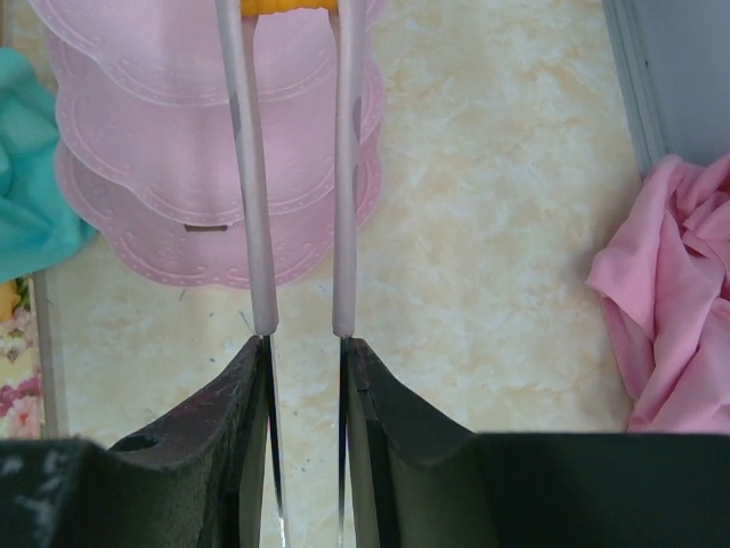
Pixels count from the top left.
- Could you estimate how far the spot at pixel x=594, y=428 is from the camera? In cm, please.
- 42.7 centimeters.
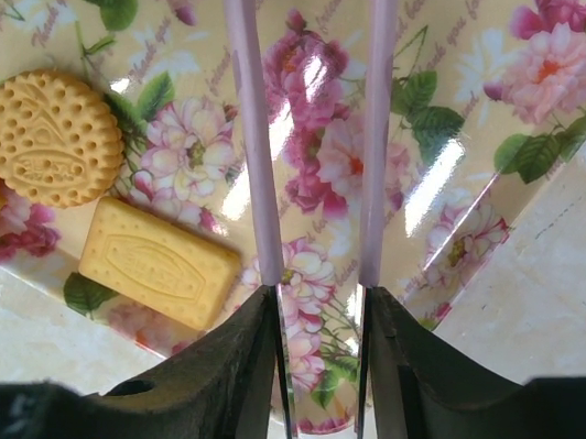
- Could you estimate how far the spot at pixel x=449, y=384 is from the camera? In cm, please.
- 7.1 centimeters.
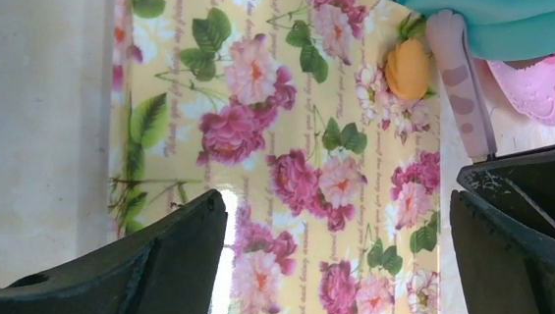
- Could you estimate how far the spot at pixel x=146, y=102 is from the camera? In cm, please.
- 19.3 centimeters.
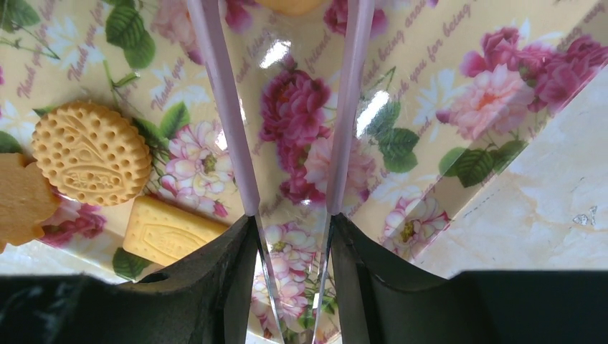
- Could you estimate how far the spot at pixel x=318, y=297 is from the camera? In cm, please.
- 17.8 centimeters.
